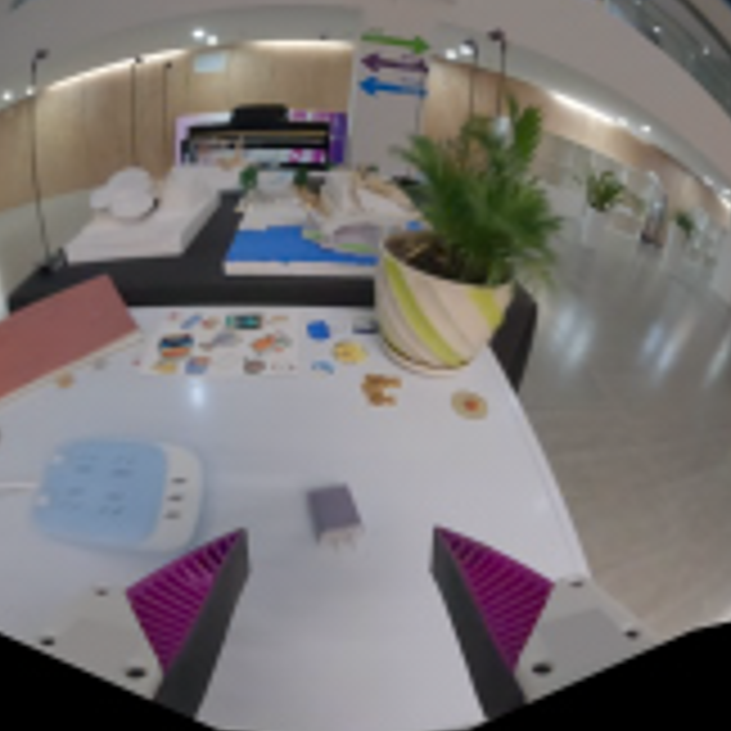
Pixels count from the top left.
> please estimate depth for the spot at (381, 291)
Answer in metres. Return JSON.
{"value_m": 0.493}
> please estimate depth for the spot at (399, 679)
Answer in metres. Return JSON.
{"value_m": 0.230}
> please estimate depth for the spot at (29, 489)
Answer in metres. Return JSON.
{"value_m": 0.294}
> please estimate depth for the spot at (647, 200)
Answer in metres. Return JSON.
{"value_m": 5.172}
